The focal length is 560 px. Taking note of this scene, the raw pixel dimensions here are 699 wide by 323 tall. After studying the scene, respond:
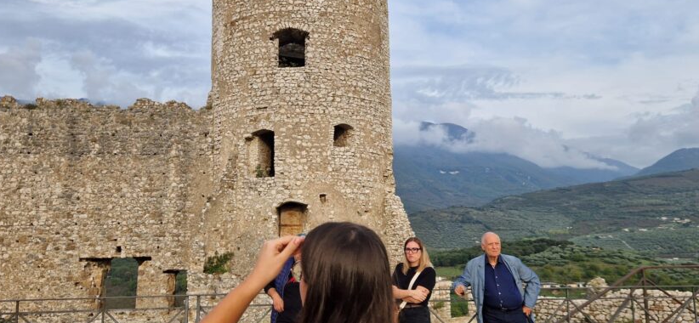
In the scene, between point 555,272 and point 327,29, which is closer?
point 327,29

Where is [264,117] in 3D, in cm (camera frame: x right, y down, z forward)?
(-208, -106, 1359)

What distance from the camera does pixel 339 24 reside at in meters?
14.0

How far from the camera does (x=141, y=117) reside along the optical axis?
15635 mm

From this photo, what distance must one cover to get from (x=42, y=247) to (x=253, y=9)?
336 inches

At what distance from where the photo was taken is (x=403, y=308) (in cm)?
655

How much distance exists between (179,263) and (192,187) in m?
2.07

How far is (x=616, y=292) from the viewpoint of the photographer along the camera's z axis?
1613 centimetres

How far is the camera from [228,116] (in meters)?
14.2

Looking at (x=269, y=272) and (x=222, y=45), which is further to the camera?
(x=222, y=45)

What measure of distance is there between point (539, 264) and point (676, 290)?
15753mm

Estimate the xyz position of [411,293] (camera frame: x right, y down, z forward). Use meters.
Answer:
(0.66, 1.42, 6.12)

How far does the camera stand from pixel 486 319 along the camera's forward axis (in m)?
6.52

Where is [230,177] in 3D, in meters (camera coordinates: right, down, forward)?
(-2.93, 0.39, 13.79)

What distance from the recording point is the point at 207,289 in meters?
13.1

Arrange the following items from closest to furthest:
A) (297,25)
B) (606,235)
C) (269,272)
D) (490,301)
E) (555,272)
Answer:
(269,272) → (490,301) → (297,25) → (555,272) → (606,235)

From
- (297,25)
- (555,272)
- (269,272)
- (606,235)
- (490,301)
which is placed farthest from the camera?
(606,235)

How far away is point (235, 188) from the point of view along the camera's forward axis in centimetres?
1369

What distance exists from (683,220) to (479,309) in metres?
62.1

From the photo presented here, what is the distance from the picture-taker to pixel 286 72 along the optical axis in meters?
13.7

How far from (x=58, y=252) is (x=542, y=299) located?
12.2 metres

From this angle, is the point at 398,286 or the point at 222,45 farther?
the point at 222,45

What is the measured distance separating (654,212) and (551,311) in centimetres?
6196
